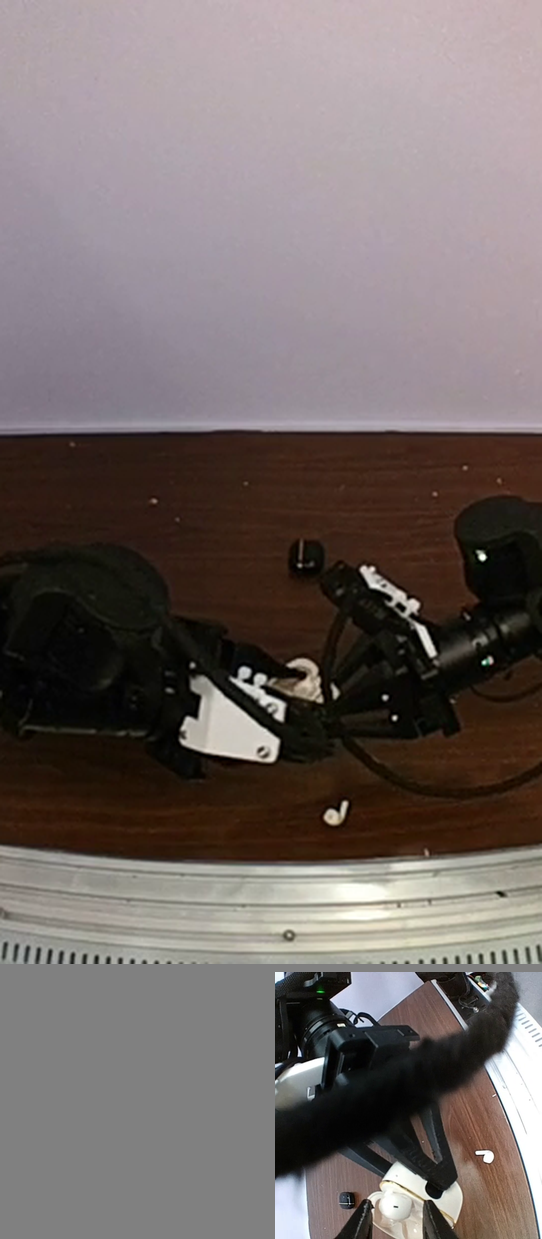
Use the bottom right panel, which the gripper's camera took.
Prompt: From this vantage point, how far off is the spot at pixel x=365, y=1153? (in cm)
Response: 12.3 cm

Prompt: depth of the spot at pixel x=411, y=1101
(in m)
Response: 0.116 m

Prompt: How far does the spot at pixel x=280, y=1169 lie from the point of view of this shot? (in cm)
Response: 8.2 cm

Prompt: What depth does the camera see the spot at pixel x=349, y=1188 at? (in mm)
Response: 435 mm

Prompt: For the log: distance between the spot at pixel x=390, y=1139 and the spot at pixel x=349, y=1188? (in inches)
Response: 16.5 in

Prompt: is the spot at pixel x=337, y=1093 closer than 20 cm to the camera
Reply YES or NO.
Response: YES

